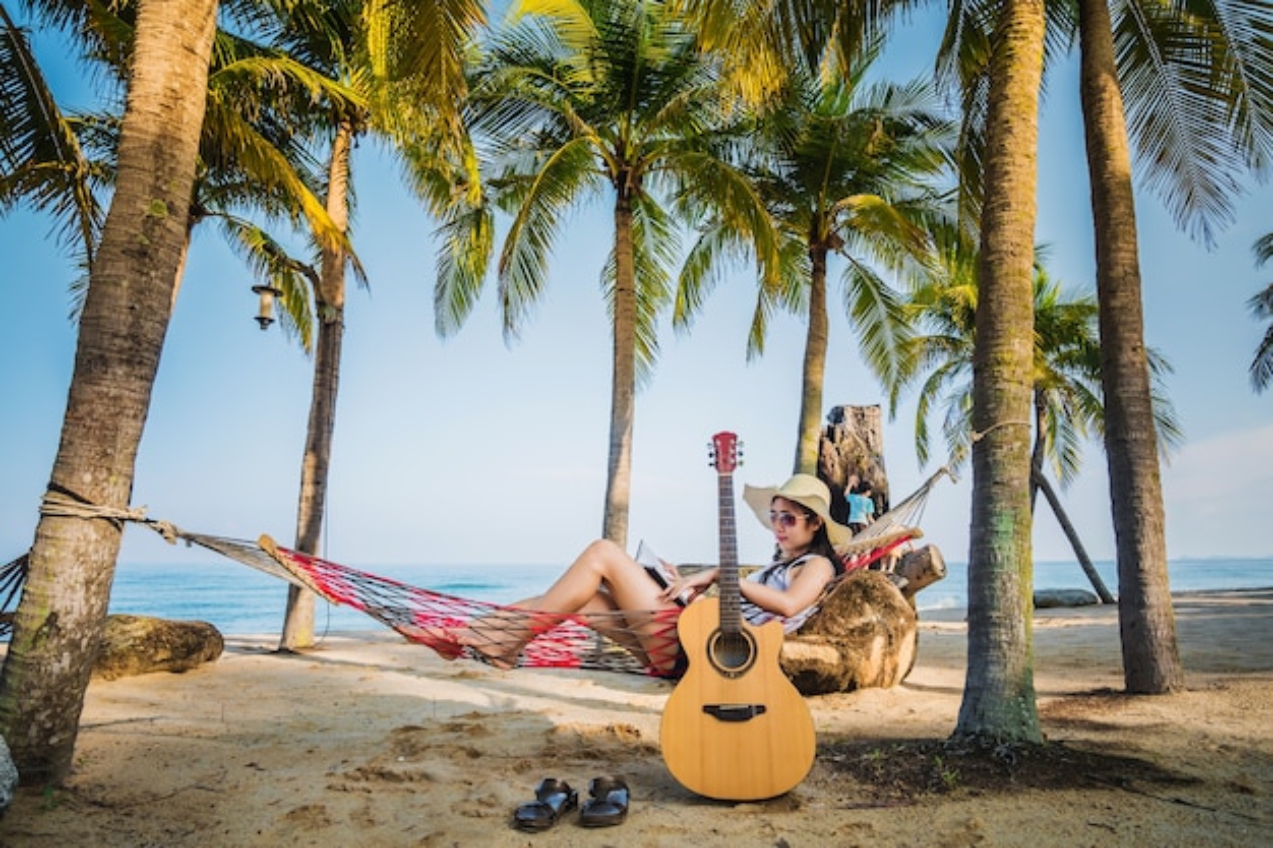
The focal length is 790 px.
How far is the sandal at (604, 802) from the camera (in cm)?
253.7
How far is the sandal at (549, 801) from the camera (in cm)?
252.3
